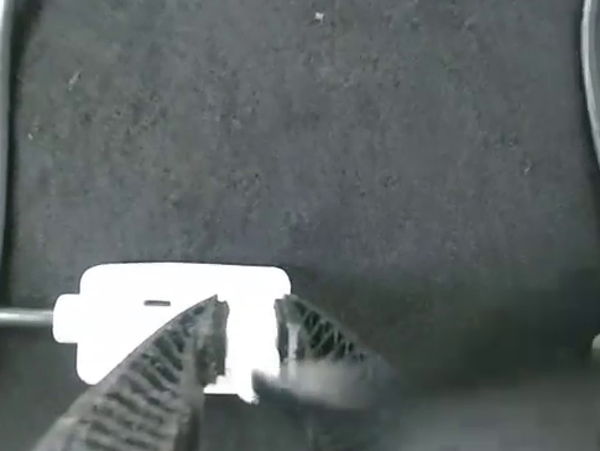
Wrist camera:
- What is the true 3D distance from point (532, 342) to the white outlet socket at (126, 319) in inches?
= 4.1
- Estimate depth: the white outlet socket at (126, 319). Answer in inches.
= 5.3
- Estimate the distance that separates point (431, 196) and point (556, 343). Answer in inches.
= 2.0
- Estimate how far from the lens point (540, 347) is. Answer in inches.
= 5.8
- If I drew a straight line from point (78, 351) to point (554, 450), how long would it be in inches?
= 5.0
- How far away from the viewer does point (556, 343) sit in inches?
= 5.8
